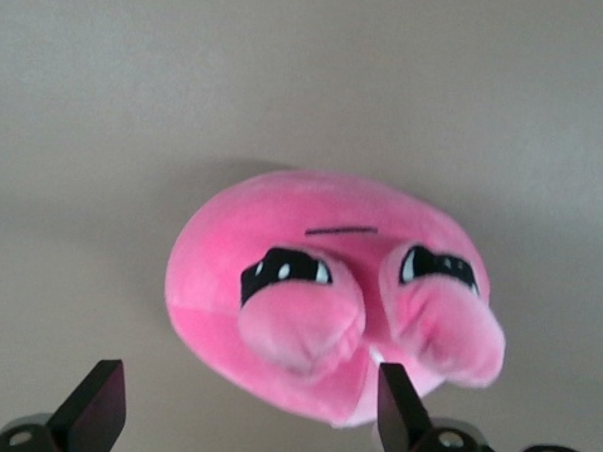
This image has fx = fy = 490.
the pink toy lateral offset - 21 mm right
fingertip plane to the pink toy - 32 mm
